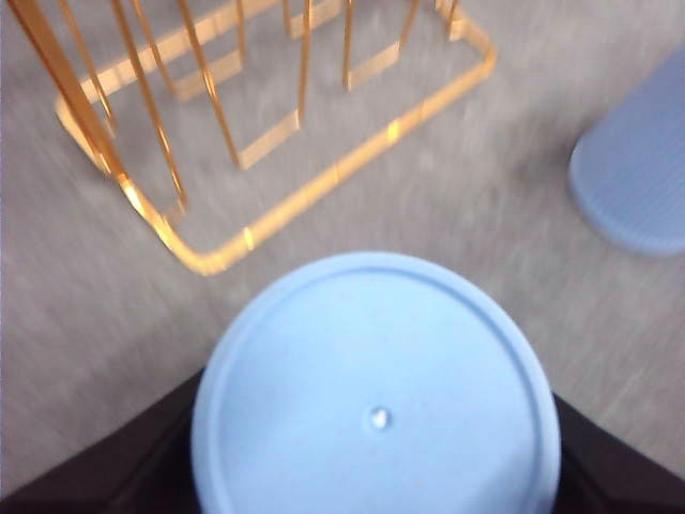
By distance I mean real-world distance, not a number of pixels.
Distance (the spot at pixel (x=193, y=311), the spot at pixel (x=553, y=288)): 18 centimetres
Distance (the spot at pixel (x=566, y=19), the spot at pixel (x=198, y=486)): 37 centimetres
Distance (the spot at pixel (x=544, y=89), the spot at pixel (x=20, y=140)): 30 centimetres
